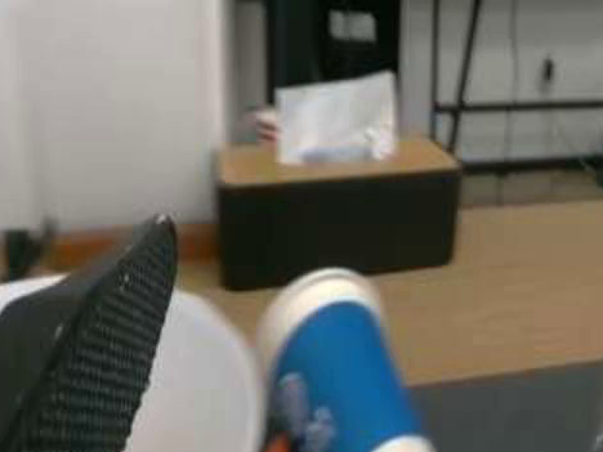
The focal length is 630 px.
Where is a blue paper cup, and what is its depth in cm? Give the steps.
Pixel: (343, 407)
Opposite edges: (293, 438), (408, 396)
Span in pixels = sqrt((408 - 293)^2 + (438 - 396)^2) = 122 px
Real span ≈ 6.4 cm
Distance from the camera = focal length * real span / span in pixels = 630 * 6.4 / 122 = 33.0 cm
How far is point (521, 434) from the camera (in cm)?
41.3
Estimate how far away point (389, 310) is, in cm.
52.8
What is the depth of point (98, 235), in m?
0.585
